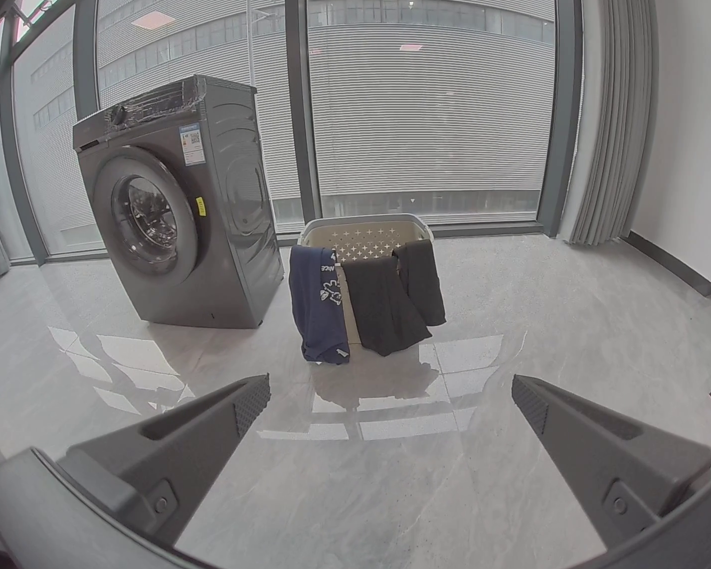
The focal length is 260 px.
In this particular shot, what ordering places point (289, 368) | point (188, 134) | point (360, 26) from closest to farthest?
point (188, 134) → point (289, 368) → point (360, 26)

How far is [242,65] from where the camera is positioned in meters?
1.008

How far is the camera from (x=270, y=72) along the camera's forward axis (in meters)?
1.030

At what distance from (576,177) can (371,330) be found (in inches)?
56.64

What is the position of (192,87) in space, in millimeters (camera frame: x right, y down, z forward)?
(-431, -474, 492)

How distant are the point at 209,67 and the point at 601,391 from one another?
2.147 m

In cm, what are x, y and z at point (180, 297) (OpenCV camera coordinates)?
(-64.6, 6.1, 88.3)

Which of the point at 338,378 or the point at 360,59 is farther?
the point at 360,59

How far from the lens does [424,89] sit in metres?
1.092

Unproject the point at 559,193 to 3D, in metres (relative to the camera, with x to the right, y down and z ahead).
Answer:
(1.213, -0.512, 1.214)

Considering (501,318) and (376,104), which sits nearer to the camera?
(501,318)

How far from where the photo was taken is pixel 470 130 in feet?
3.930

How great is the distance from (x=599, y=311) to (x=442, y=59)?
4.664 feet

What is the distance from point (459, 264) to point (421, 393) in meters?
0.732

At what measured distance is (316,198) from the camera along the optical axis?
1.362 meters

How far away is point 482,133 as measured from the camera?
1203 mm

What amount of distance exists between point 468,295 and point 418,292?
1.464ft

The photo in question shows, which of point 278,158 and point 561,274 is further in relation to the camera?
point 278,158

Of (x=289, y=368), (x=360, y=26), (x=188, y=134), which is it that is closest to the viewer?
(x=188, y=134)

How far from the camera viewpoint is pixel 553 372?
2.150 feet

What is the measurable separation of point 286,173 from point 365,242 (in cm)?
75.1

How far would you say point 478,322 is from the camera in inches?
34.94

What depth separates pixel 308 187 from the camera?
126.2 centimetres
